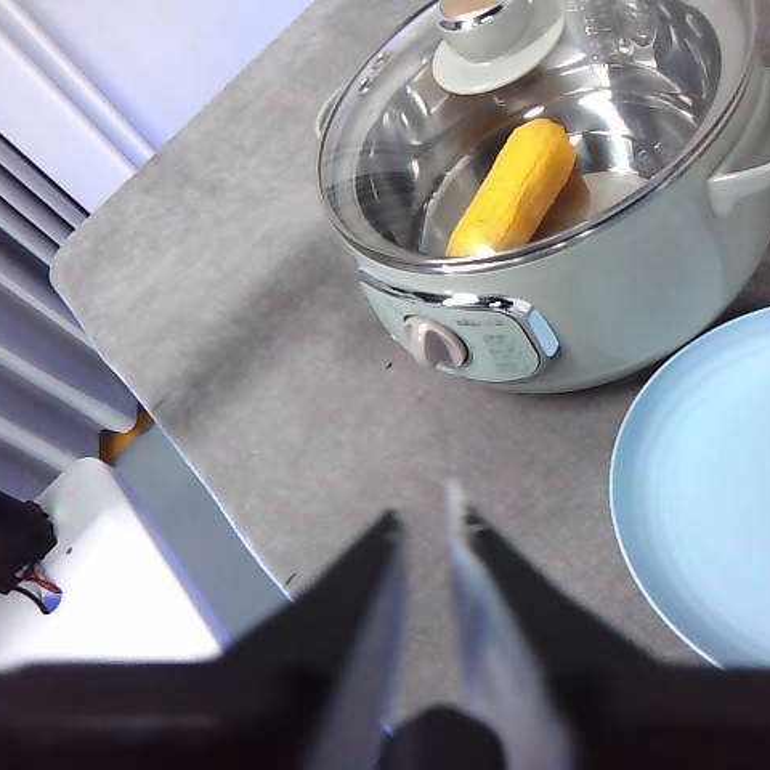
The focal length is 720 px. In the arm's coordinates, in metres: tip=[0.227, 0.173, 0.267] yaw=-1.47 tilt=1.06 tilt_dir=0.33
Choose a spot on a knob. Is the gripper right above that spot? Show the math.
Knob: at (435, 345)
Going straight down, the gripper lands at: (632, 762)
Offset right in the image ≈ -0.060 m
Offset up in the image ≈ 0.186 m
Image right, in the arm's axes = (cos(yaw), sin(yaw)) = (cos(-1.47), sin(-1.47)) = (0.101, -0.995)
Image up, in the arm's axes = (-sin(yaw), cos(yaw)) = (0.995, 0.101)
Move = offset right × image right + offset up × image up = -0.060 × (0.101, -0.995) + 0.186 × (0.995, 0.101) = (0.179, 0.078) m
Target = tip + move = (0.227, 0.173) + (0.179, 0.078) = (0.406, 0.251) m
Distance to move = √(0.179² + 0.078²) = 0.195 m
Lined up (within 0.02 m)? 0.195 ≥ 0.02, so no
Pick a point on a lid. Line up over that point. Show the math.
Lid: at (640, 79)
Going straight down, the gripper lands at: (632, 762)
Offset right in the image ≈ 0.073 m
Offset up in the image ≈ 0.348 m
Image right, in the arm's axes = (cos(yaw), sin(yaw)) = (cos(-1.47), sin(-1.47)) = (0.101, -0.995)
Image up, in the arm's axes = (-sin(yaw), cos(yaw)) = (0.995, 0.101)
Move = offset right × image right + offset up × image up = 0.073 × (0.101, -0.995) + 0.348 × (0.995, 0.101) = (0.354, -0.037) m
Target = tip + move = (0.227, 0.173) + (0.354, -0.037) = (0.581, 0.136) m
Distance to move = √(0.354² + (-0.037)²) = 0.356 m
Already lined up (within 0.02 m)? 0.356 ≥ 0.02, so no
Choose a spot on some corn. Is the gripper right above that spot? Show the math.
Corn: at (526, 177)
Going straight down, the gripper lands at: (632, 762)
Offset right in the image ≈ -0.001 m
Offset up in the image ≈ 0.289 m
Image right, in the arm's axes = (cos(yaw), sin(yaw)) = (cos(-1.47), sin(-1.47)) = (0.101, -0.995)
Image up, in the arm's axes = (-sin(yaw), cos(yaw)) = (0.995, 0.101)
Move = offset right × image right + offset up × image up = -0.001 × (0.101, -0.995) + 0.289 × (0.995, 0.101) = (0.287, 0.030) m
Target = tip + move = (0.227, 0.173) + (0.287, 0.030) = (0.514, 0.203) m
Distance to move = √(0.287² + 0.030²) = 0.289 m
Lined up (within 0.02 m)? 0.289 ≥ 0.02, so no
